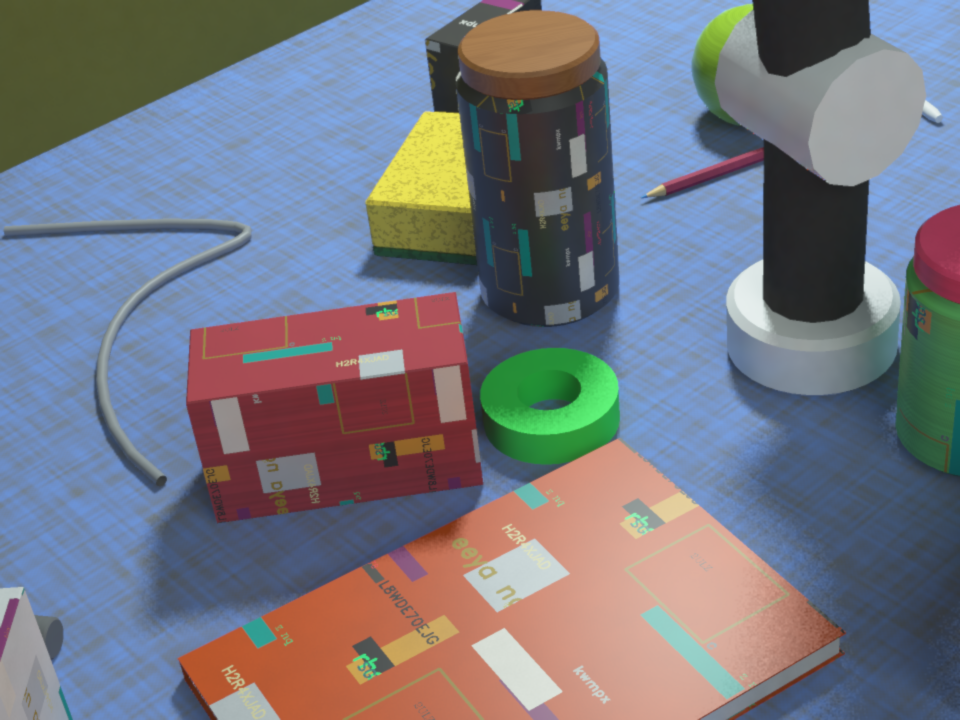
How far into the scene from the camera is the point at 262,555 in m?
0.777

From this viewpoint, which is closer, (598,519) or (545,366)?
(598,519)

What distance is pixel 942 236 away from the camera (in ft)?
2.400

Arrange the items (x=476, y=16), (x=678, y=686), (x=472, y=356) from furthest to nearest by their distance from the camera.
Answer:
1. (x=476, y=16)
2. (x=472, y=356)
3. (x=678, y=686)

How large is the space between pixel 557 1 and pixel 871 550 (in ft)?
1.954

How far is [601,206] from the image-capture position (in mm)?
861

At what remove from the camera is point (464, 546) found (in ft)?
2.457

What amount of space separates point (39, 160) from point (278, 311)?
264 mm

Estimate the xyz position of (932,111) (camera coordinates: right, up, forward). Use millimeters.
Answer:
(277, 152, 1022)

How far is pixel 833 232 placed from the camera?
2.583 ft

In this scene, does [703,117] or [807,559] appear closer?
[807,559]

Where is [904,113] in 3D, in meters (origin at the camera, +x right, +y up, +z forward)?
(0.192, 0.111, 0.752)

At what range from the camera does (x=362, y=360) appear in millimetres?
764

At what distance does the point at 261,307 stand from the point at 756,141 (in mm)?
325

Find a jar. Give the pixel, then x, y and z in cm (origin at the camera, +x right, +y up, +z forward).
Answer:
(539, 166), at (3.0, 9.6, 82.9)

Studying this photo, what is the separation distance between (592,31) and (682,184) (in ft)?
0.590

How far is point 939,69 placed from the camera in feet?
3.534

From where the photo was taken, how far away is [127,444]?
842 mm
